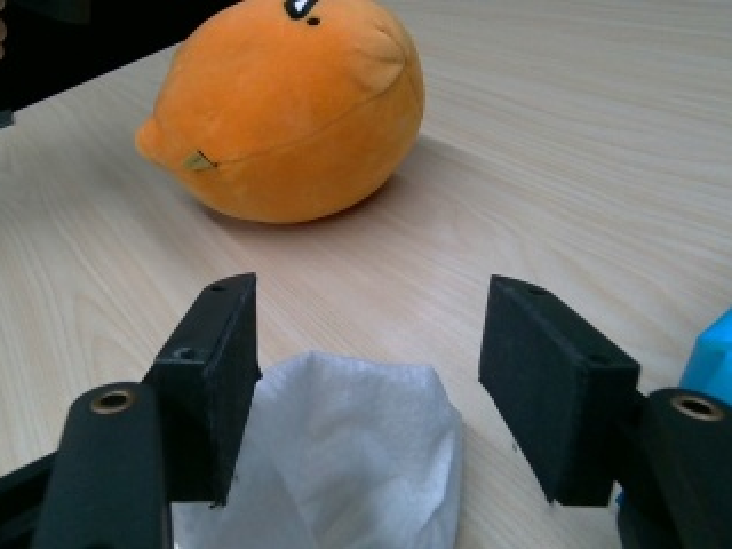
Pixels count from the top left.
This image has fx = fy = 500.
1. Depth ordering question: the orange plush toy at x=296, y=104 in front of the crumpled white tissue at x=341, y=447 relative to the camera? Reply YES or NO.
NO
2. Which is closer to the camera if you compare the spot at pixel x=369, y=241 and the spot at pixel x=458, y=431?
The spot at pixel x=458, y=431
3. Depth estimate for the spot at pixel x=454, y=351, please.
About 20.4 centimetres
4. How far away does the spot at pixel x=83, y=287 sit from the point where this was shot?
About 26.4 centimetres
